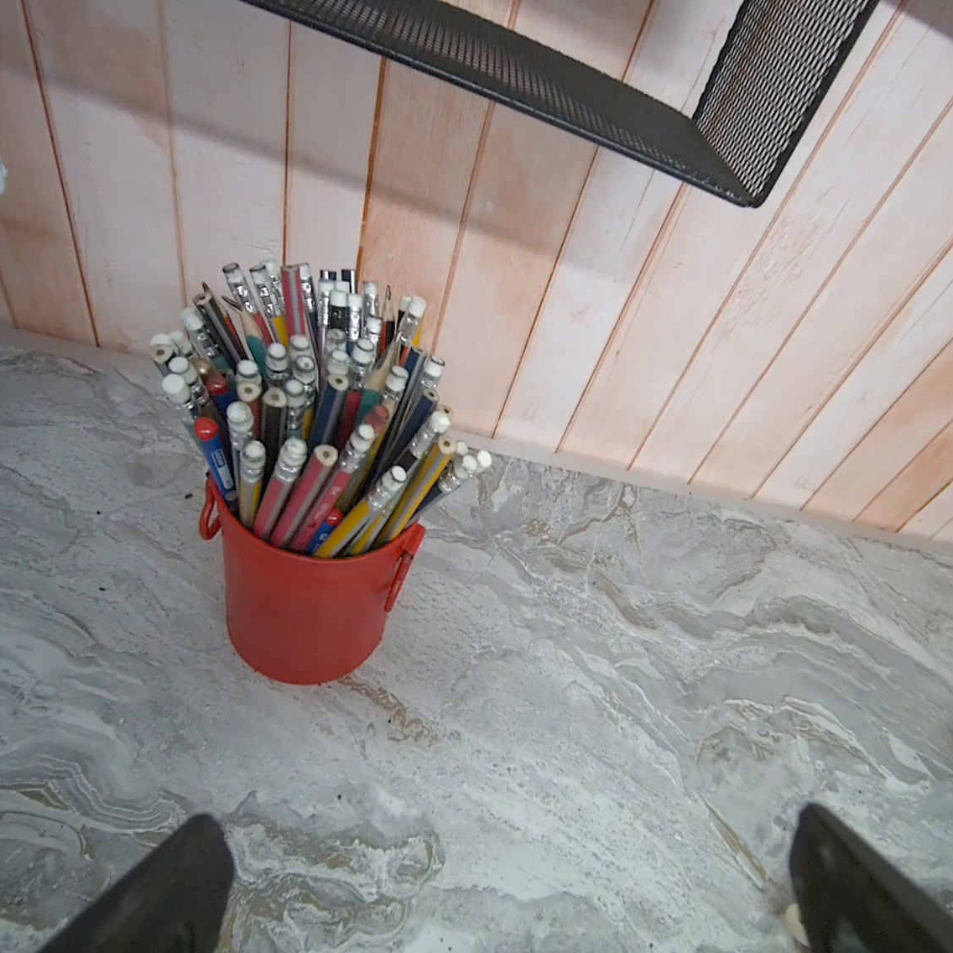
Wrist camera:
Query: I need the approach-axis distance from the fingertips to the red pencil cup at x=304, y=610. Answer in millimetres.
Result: About 150 mm along the axis.
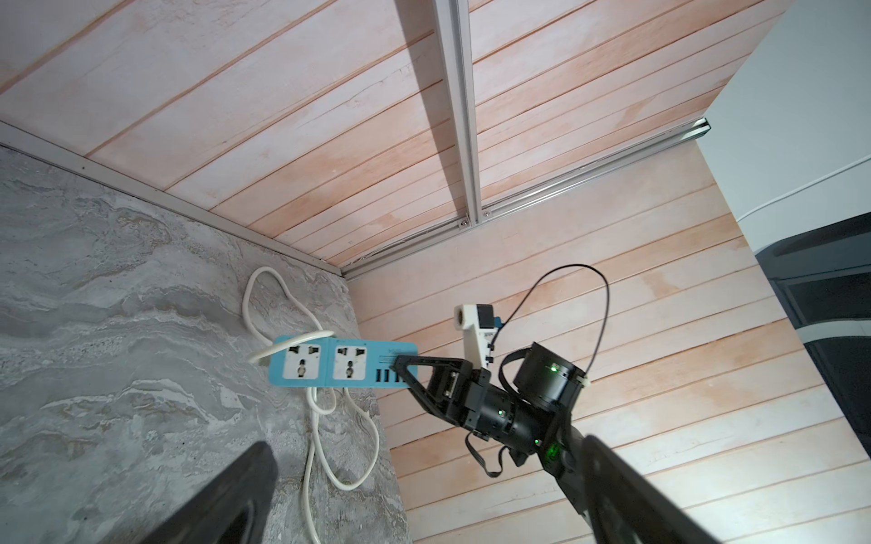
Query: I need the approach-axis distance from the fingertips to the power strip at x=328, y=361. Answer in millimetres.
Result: About 215 mm along the axis.
